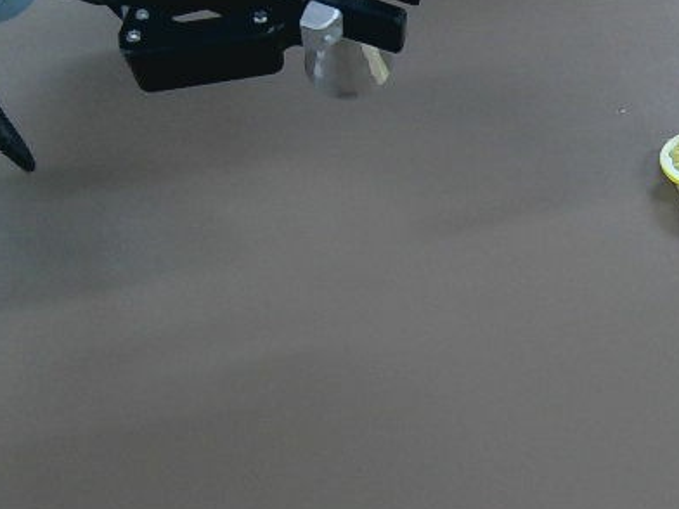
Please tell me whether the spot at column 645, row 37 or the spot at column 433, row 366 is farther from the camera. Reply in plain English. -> Looks like the spot at column 645, row 37.
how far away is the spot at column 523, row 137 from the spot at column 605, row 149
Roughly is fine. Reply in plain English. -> Roughly 64 millimeters in a straight line.
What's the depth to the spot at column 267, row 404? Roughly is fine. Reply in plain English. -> About 509 millimeters.
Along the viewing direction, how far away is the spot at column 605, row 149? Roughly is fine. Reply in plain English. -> I'd estimate 602 millimeters.
